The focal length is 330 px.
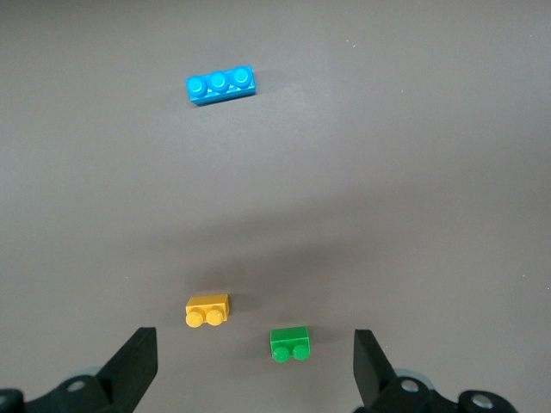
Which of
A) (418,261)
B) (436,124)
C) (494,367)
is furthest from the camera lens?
(494,367)

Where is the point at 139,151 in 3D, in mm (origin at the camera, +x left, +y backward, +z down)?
(216, -517, -92)

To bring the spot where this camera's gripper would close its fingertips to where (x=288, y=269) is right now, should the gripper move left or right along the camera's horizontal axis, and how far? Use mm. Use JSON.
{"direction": "right", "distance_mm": 28}

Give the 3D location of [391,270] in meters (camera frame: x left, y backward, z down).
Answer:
(-0.193, -0.567, 0.103)

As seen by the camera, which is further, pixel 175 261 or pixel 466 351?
pixel 466 351

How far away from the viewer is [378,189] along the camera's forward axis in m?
0.54

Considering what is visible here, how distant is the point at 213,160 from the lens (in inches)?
20.63

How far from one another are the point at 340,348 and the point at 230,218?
301mm

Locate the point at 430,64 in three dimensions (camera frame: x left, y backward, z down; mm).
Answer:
(-234, -511, -226)

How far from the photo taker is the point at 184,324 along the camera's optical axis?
570 millimetres

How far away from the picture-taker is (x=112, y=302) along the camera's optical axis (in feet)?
1.83

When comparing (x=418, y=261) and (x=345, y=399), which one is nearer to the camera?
(x=418, y=261)

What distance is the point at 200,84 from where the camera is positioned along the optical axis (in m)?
0.46

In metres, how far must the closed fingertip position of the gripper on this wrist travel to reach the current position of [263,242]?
0.39

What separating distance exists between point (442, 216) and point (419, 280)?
116mm

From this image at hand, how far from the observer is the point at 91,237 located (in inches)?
21.17

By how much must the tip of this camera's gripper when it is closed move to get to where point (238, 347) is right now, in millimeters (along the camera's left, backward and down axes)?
(60, -417, 177)

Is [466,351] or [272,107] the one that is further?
[466,351]

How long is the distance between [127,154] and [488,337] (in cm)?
69.6

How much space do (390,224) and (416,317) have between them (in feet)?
0.58

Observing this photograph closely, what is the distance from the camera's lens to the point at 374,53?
0.51 m

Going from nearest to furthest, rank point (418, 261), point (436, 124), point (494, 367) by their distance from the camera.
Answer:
point (436, 124), point (418, 261), point (494, 367)

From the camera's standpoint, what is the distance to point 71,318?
1.841ft

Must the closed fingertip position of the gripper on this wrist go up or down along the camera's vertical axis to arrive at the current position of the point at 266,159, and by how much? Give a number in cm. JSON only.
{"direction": "up", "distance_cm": 14.2}

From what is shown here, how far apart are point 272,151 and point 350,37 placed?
20.7cm

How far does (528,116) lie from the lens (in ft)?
1.74

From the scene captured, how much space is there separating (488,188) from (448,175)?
7.3cm
